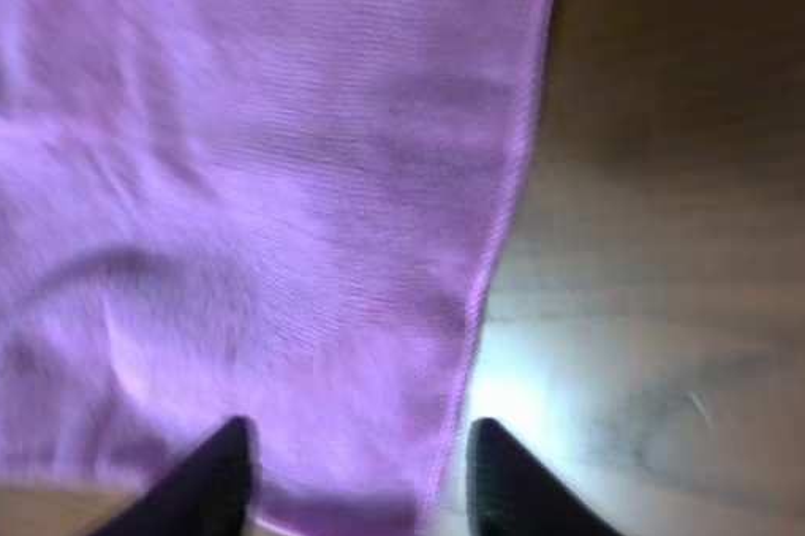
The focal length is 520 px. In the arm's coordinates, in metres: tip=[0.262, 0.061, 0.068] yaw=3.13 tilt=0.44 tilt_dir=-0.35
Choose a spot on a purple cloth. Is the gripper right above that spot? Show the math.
Purple cloth: at (190, 173)
Spot straight below the gripper: (462, 311)
Offset right in the image ≈ -0.105 m
Offset up in the image ≈ 0.040 m
Image right, in the arm's axes = (cos(yaw), sin(yaw)) = (cos(3.13), sin(3.13)) = (-1.000, 0.012)
Image up, in the arm's axes = (-sin(yaw), cos(yaw)) = (-0.012, -1.000)
Move = offset right × image right + offset up × image up = -0.105 × (-1.000, 0.012) + 0.040 × (-0.012, -1.000) = (0.105, -0.041) m
Target = tip + move = (0.262, 0.061) + (0.105, -0.041) = (0.367, 0.020) m
Length of the move = √(0.105² + (-0.041)²) = 0.113 m
Lined up (within 0.02 m)? 0.113 ≥ 0.02, so no
